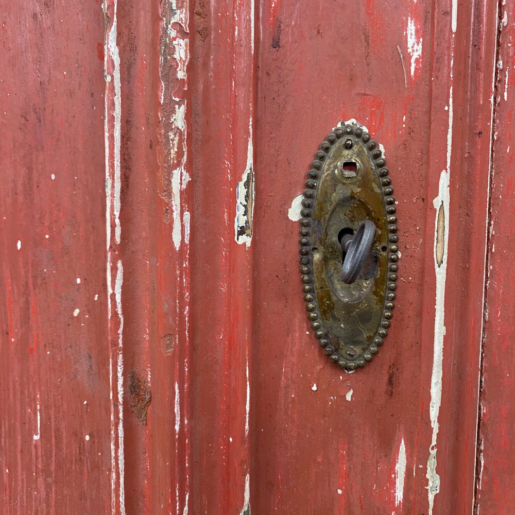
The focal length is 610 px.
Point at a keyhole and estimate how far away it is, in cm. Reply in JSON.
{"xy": [347, 239], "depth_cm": 33.5}
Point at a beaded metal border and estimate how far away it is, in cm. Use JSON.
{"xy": [307, 250], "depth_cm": 34.4}
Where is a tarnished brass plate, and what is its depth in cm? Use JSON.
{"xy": [322, 227], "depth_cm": 34.1}
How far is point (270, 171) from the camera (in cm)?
34.9
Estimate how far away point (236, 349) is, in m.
0.346
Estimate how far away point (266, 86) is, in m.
0.345
